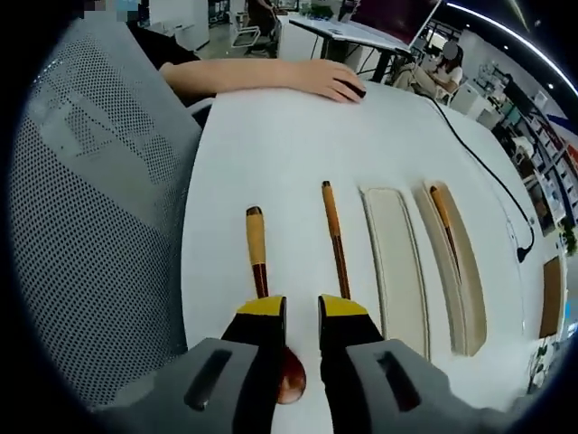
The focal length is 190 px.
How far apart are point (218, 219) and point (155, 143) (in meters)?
0.12

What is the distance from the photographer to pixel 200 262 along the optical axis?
0.15 m

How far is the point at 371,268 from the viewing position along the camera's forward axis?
6.50 inches

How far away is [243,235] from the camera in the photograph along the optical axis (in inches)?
6.59

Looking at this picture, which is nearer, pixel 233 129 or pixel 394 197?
pixel 394 197

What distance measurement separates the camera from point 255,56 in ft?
6.64

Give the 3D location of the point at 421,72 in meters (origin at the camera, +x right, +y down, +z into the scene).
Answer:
(1.290, -1.452, 1.293)

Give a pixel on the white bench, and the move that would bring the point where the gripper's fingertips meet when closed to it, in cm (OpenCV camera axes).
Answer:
(271, 136), offset (-4.7, -15.3, 10.7)

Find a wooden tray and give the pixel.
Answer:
(466, 280)

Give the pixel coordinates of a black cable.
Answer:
(483, 164)

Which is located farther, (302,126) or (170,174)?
(302,126)

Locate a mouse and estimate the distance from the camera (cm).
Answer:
(351, 87), 29.4 cm

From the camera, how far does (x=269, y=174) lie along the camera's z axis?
0.20 metres

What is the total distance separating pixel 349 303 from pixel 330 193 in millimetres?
124

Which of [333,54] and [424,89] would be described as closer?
[424,89]

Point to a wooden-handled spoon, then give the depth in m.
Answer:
(257, 249), 0.158 m

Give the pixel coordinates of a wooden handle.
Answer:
[443, 217]

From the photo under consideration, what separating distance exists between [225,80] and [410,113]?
391mm

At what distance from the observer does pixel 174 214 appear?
18.5 centimetres

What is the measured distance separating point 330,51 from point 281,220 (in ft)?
7.98

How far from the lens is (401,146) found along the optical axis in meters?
0.26

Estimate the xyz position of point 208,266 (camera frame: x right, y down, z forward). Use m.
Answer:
(-0.079, 0.049, 0.150)

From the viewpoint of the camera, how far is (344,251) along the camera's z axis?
0.17m
